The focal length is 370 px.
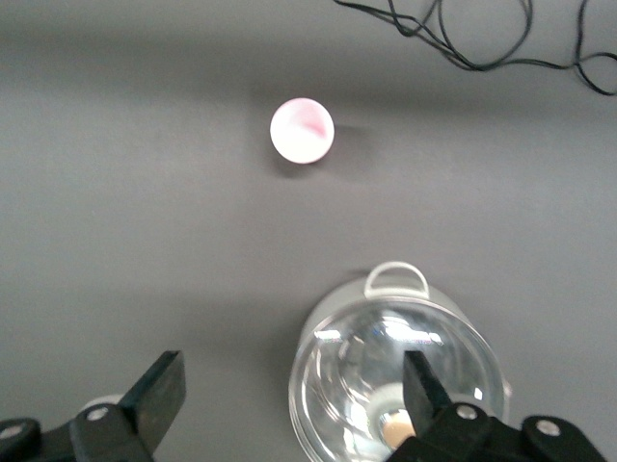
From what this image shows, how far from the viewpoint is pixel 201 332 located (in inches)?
22.40

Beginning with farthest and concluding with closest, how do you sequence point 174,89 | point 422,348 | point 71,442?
point 174,89 → point 422,348 → point 71,442

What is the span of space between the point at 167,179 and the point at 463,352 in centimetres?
47.0

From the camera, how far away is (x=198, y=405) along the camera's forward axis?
57.7 cm

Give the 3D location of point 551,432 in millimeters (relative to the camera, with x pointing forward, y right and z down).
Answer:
(93, 60, 50)

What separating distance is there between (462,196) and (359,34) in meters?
0.271

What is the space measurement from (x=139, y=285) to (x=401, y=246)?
1.315ft

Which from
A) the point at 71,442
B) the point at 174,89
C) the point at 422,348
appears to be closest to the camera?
the point at 71,442

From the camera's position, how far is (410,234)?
0.532m

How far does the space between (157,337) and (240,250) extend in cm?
19.1

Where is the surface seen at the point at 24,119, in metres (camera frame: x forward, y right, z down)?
(0.572, -0.444, -0.175)

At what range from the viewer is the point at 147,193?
22.14 inches

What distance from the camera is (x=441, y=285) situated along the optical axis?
53.3 cm

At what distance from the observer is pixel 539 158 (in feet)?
1.671

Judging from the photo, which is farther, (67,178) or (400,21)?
(67,178)

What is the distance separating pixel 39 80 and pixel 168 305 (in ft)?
1.308

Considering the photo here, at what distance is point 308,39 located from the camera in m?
0.529

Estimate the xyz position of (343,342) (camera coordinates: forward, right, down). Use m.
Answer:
(0.510, 0.044, 0.151)

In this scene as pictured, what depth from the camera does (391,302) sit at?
418 mm

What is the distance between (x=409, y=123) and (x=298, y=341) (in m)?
0.354

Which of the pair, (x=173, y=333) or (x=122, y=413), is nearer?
(x=122, y=413)

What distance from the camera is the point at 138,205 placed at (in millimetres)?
565

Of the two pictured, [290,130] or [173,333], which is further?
[173,333]
